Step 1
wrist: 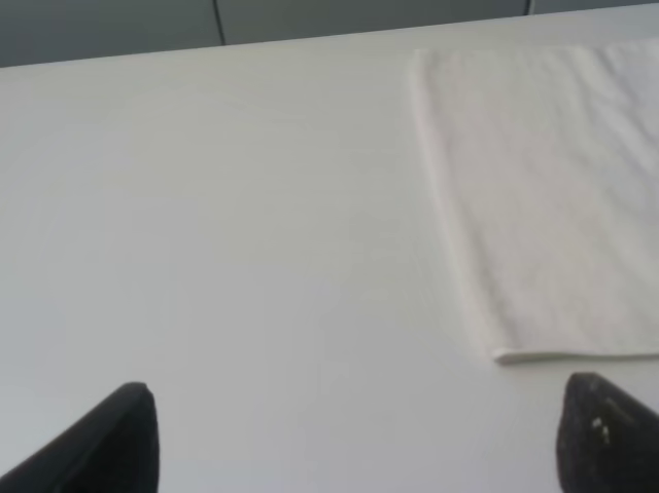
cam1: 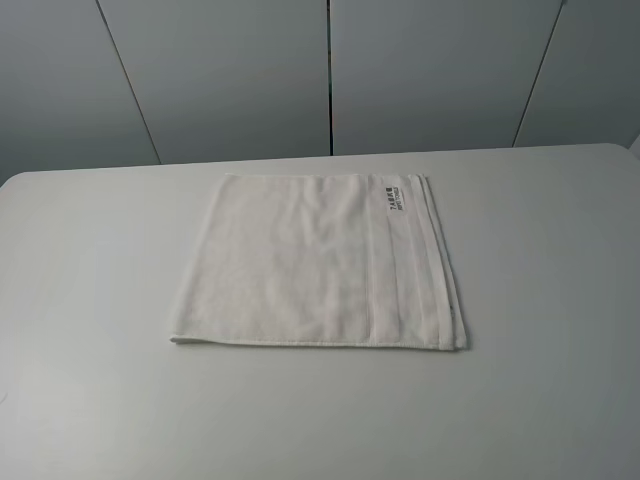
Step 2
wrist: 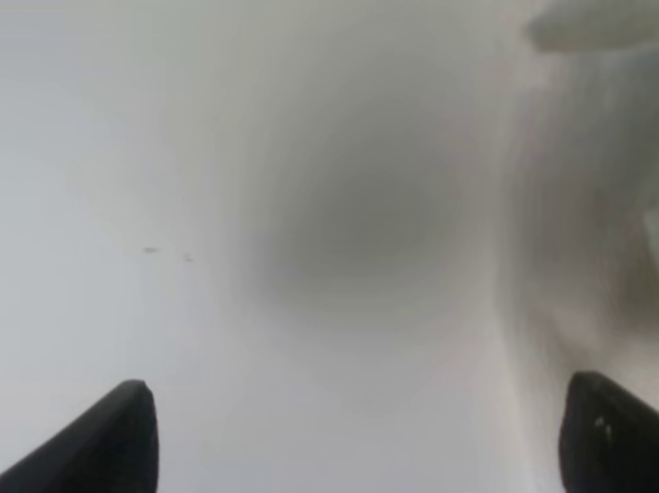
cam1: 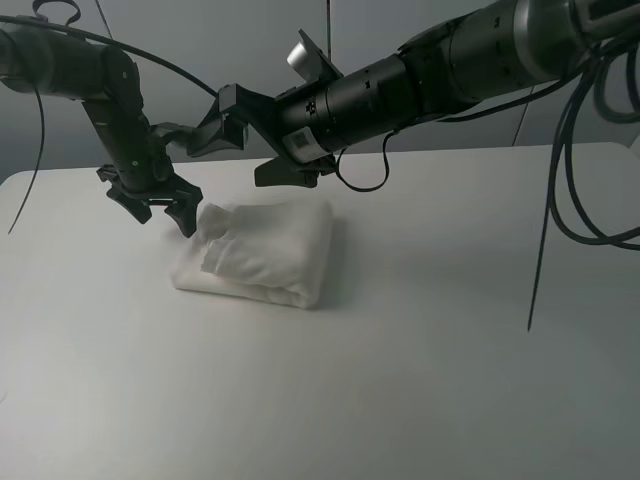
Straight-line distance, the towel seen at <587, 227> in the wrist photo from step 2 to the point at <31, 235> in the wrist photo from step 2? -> approximately 0.129 m
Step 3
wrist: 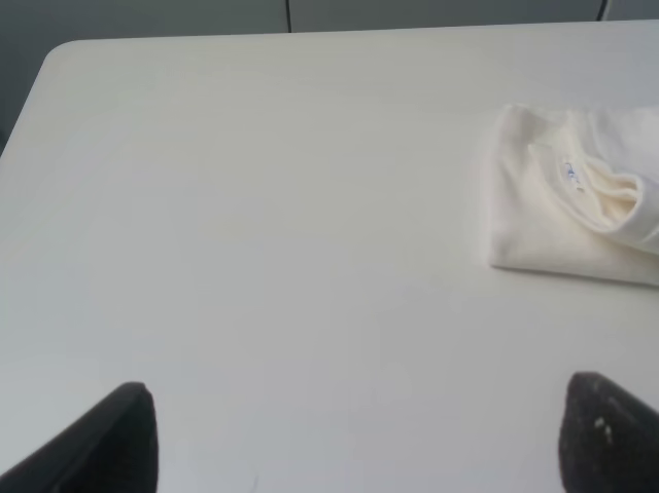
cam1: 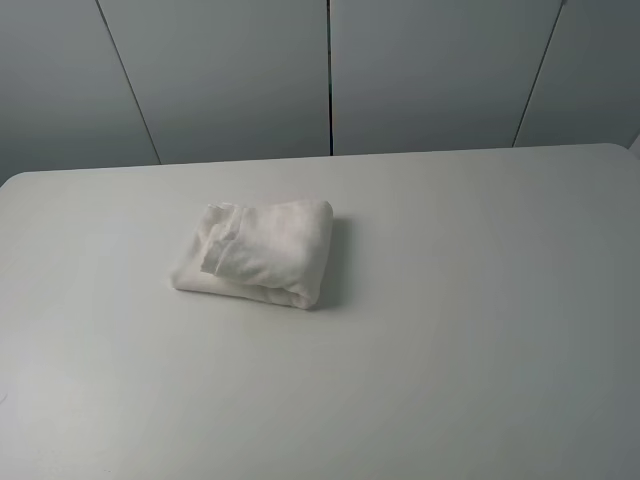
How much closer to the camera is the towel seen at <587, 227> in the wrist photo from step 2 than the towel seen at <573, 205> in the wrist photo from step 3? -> 0.322 m
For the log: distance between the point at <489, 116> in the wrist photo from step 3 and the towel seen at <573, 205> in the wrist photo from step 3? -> approximately 0.143 m
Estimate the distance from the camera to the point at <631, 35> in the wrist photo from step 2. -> approximately 0.126 m
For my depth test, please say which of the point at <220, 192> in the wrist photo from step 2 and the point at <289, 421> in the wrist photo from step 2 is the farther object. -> the point at <289, 421> in the wrist photo from step 2
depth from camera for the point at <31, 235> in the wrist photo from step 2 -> approximately 0.151 m
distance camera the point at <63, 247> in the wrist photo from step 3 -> approximately 0.482 m
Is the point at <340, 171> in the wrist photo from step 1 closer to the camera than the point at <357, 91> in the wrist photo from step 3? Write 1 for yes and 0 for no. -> 1
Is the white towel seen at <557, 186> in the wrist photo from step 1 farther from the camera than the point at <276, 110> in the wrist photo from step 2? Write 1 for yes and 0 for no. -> 1
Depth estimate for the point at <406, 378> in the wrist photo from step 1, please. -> approximately 0.313 m
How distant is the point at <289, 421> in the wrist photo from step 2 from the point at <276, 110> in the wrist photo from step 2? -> approximately 0.082 m
